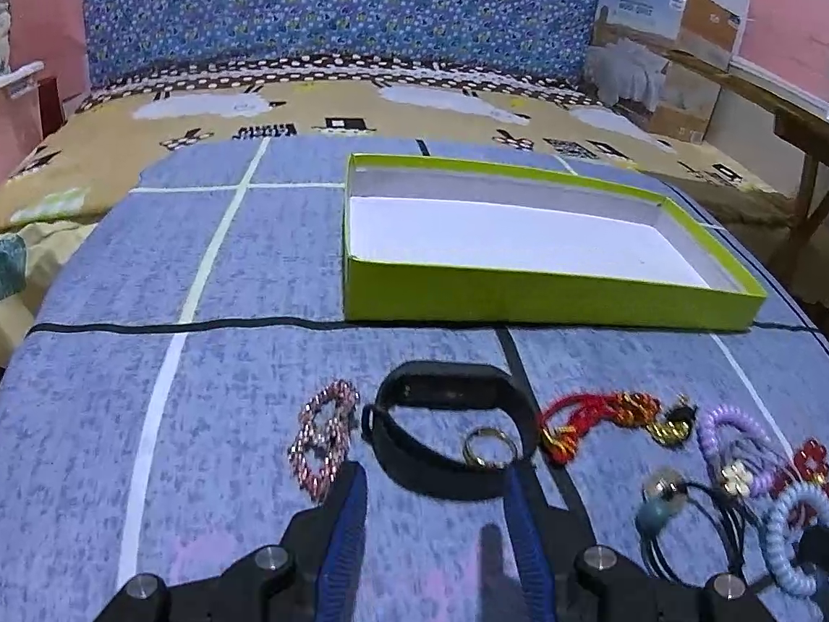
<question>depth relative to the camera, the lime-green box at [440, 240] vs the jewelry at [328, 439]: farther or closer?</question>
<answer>farther</answer>
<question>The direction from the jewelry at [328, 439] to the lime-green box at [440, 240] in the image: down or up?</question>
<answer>up</answer>
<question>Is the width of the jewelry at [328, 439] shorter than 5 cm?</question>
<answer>yes</answer>
